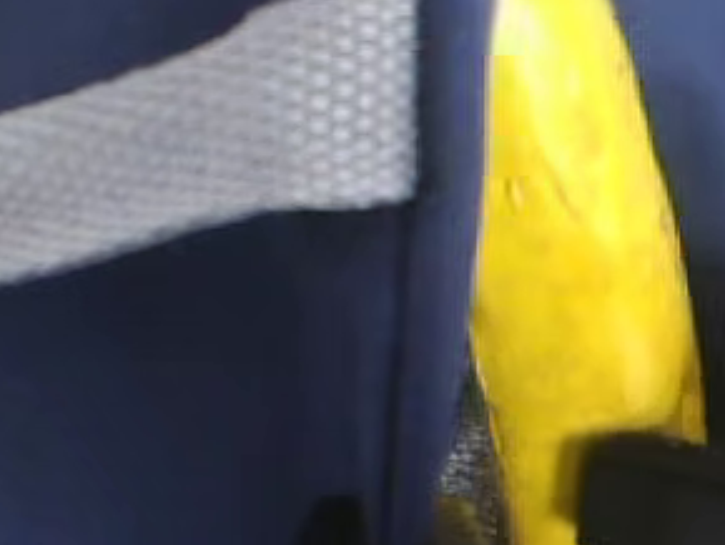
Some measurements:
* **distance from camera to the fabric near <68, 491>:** 0.127m
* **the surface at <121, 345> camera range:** 0.124m
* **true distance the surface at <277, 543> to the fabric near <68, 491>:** 0.022m
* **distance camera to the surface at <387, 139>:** 0.103m
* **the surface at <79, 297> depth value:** 0.123m
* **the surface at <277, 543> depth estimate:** 0.126m
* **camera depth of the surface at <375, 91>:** 0.102m
